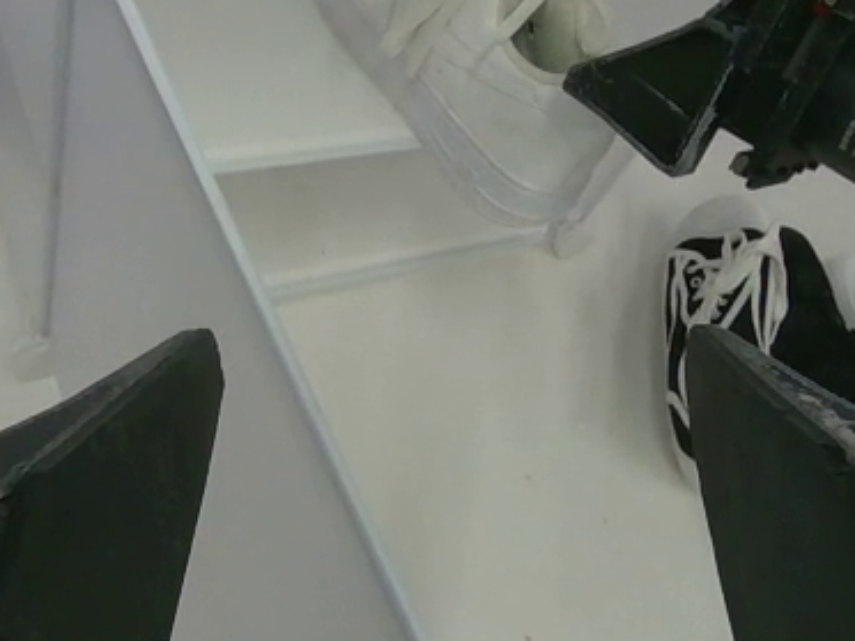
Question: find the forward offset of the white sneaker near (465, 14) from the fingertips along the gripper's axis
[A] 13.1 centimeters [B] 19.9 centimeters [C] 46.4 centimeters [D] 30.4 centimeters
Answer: [D] 30.4 centimeters

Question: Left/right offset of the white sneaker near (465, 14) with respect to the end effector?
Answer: Right: 0.6 centimeters

